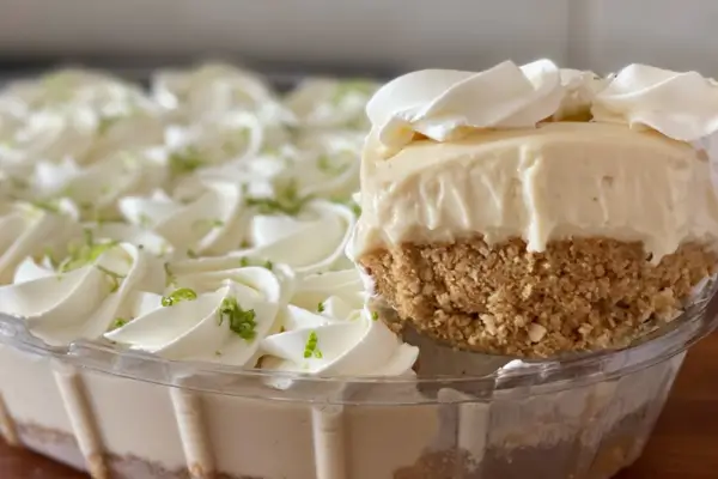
[request] What's the length of the vector from the whipped cream rosette located at <464, 101> to the point at <399, 103>? (in cm)
[reply] 1.4
[request] Could you estimate how far the point at <18, 189> is from the camera? (in cm)
[reply] 40.7
[request] Looking at this photo, what's the depth of the point at <493, 258>? (in cm)
[reply] 29.7
